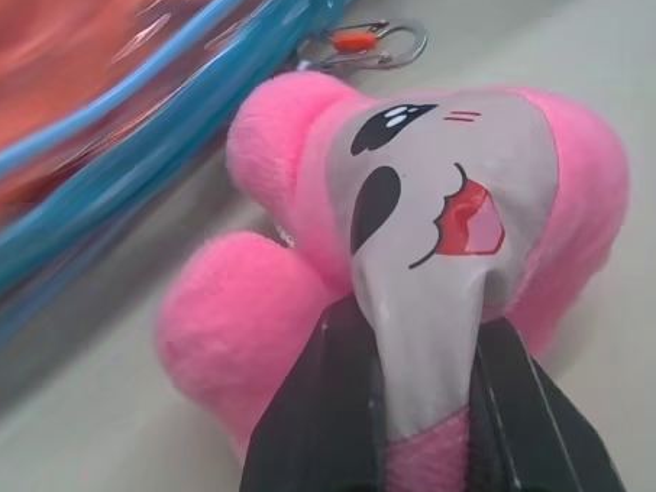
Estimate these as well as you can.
Question: Guess how far the plush at x=426, y=200 is from the lens. (Unit: centimetres)
Answer: 7.7 centimeters

